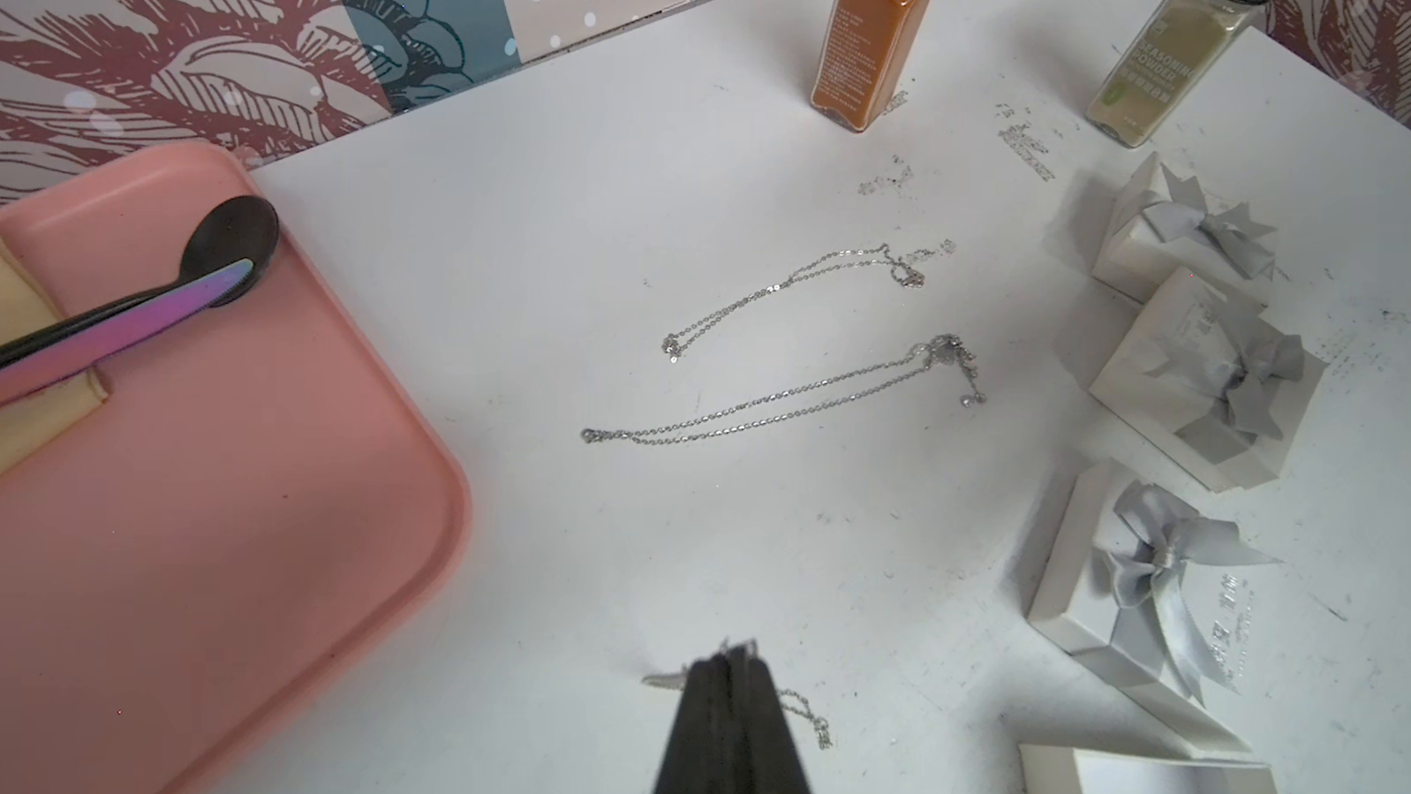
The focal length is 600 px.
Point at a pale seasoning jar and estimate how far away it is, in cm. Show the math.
Pixel: (1184, 50)
Endpoints: (1155, 12), (1216, 61)
Span in pixels = √((1216 − 1155)² + (61 − 12)²) = 78 px
True span ≈ 4.2 cm
Depth = focal length × true span ÷ span in pixels = 600 × 4.2 ÷ 78 = 32.3 cm
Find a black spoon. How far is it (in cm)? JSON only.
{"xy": [232, 245], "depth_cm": 27.4}
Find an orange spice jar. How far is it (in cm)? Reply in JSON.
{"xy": [874, 41], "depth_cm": 32.7}
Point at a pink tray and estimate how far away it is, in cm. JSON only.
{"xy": [248, 516], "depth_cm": 23.3}
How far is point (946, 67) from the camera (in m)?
0.418
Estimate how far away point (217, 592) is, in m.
0.220
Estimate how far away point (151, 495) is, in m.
0.232
